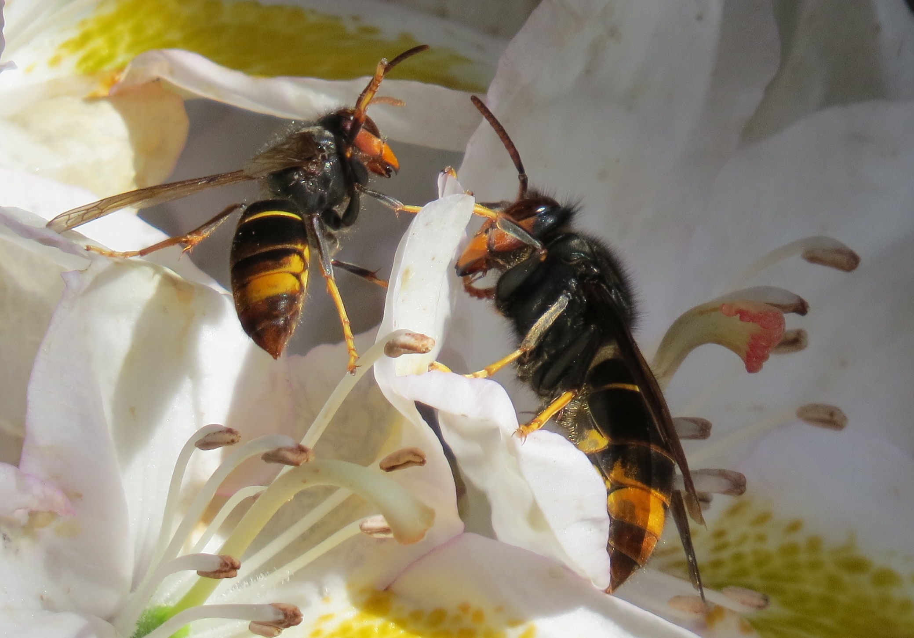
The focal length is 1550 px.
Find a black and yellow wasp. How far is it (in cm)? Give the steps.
Position in the image: (584, 364)
Endpoints: (475, 97), (701, 591)
Size in pixels = sqrt((701 - 475)^2 + (591 - 97)^2) = 543 px
Real size: about 3.3 cm
Depth = focal length * real size / size in pixels = 1550 * 3.3 / 543 = 9.4 cm
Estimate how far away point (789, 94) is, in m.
0.116
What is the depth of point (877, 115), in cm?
11.2
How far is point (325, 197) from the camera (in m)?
0.101
